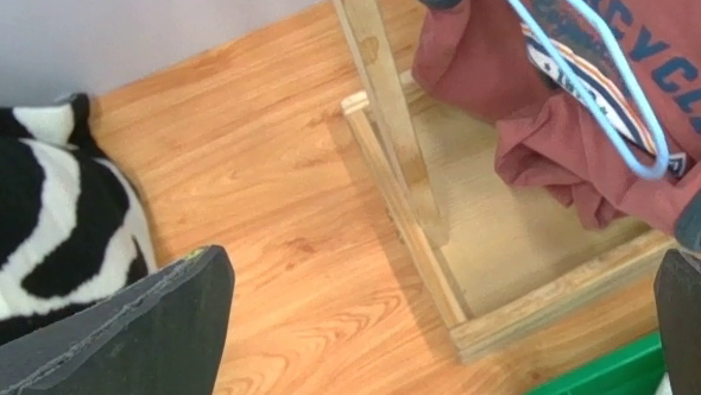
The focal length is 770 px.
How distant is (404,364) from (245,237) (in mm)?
181

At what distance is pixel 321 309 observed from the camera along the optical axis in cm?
64.1

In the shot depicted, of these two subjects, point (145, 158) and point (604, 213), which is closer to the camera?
point (604, 213)

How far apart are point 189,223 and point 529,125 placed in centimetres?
31.8

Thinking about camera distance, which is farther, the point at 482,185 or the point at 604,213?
the point at 482,185

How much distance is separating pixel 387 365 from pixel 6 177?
309 millimetres

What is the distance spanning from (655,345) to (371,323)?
224mm

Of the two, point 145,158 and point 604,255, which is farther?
point 145,158

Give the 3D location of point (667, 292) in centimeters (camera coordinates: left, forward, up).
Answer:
(-5.8, 13.7, -1.8)

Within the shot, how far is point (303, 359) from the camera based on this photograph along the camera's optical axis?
626 mm

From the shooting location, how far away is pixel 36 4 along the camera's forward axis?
26.26 inches

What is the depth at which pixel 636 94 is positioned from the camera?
1.401 ft

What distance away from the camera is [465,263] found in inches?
24.62

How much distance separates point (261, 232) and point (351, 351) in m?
0.135

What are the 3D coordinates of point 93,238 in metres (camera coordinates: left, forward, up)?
(0.183, 0.586, -0.029)

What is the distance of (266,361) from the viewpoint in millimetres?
633

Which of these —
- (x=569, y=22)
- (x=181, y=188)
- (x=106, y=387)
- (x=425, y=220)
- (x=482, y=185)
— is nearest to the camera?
(x=106, y=387)

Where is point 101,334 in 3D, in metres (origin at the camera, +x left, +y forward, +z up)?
(0.031, 0.103, -0.017)

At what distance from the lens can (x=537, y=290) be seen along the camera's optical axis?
55.5 cm

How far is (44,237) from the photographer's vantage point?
54.8cm

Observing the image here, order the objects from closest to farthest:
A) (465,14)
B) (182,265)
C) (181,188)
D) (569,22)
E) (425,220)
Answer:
(182,265) < (569,22) < (465,14) < (425,220) < (181,188)

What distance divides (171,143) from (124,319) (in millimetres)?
653

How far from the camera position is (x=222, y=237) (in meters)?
0.690
